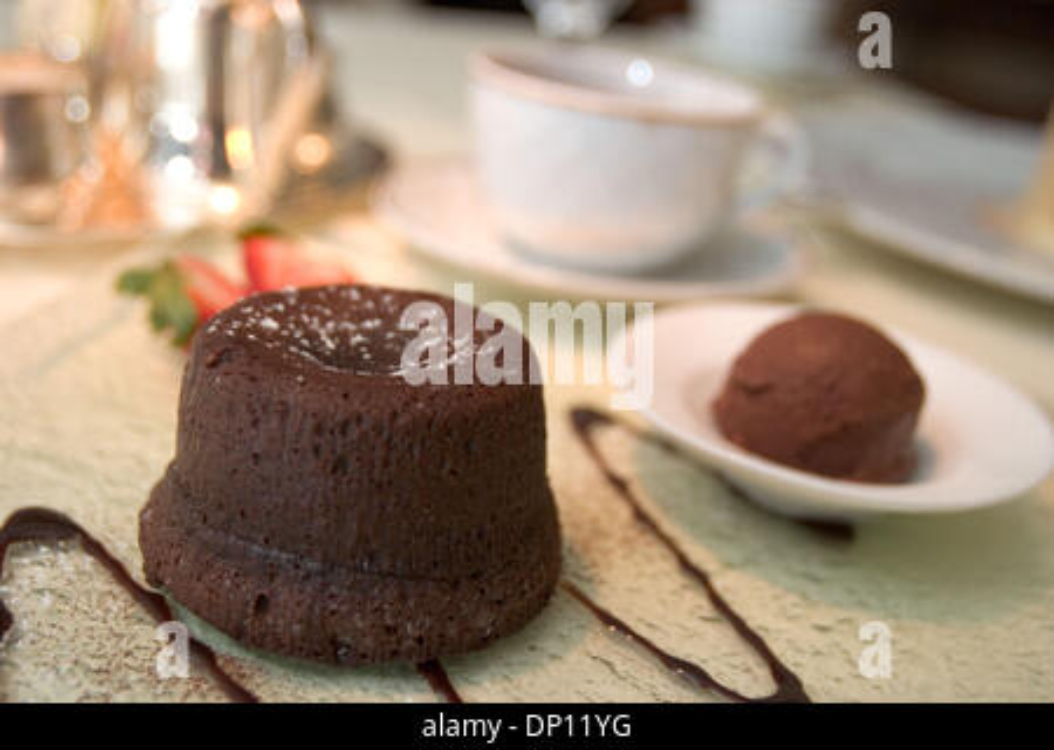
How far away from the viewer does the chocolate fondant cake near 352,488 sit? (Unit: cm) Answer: 35.3 cm
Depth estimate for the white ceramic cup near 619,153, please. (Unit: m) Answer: 0.490 m
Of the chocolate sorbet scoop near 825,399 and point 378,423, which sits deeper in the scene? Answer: the chocolate sorbet scoop near 825,399
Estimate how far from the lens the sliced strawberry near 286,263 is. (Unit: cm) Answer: 46.3 cm
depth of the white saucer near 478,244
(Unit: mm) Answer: 524 mm
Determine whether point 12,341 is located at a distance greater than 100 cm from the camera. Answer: no
